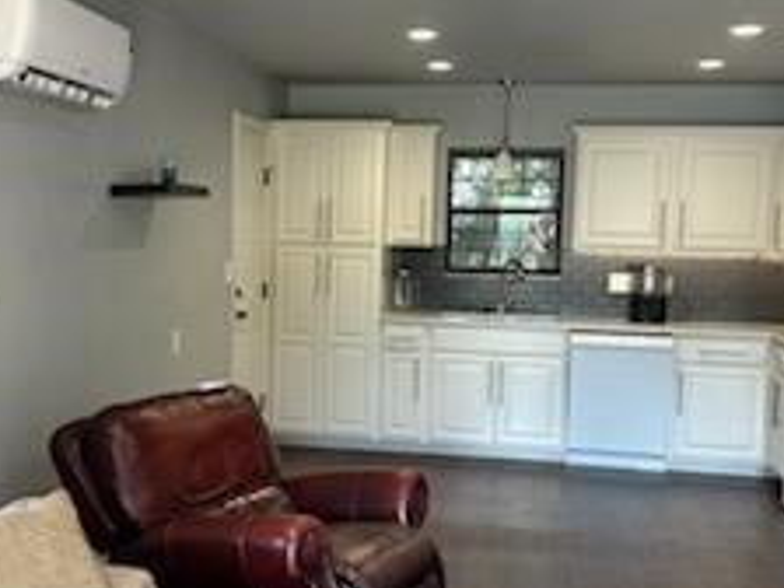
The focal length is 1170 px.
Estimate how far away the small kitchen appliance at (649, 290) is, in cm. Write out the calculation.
Edge pixels: (655, 262), (648, 325)
Physical size ~ 40.8 cm
Size in pixels = sqrt((655 - 648)**2 + (325 - 262)**2) = 63 px
Depth = focal length * physical size / size in pixels = 1170 * 40.8 / 63 = 757.7 cm
